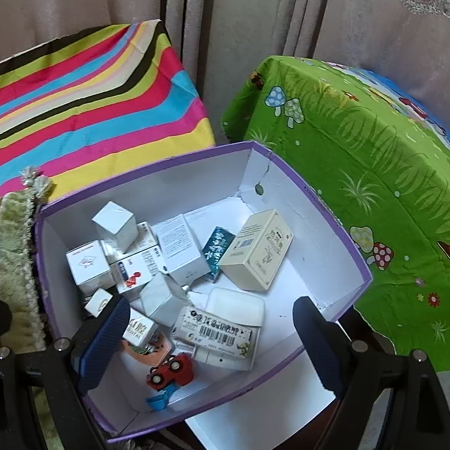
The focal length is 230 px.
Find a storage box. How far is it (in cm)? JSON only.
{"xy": [251, 261], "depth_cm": 25.7}
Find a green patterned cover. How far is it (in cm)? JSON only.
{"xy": [368, 168], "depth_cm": 32.2}
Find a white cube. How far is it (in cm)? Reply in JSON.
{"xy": [116, 223], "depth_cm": 24.0}
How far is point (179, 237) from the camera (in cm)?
27.8
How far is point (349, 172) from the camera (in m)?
0.358
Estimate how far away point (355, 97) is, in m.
0.297
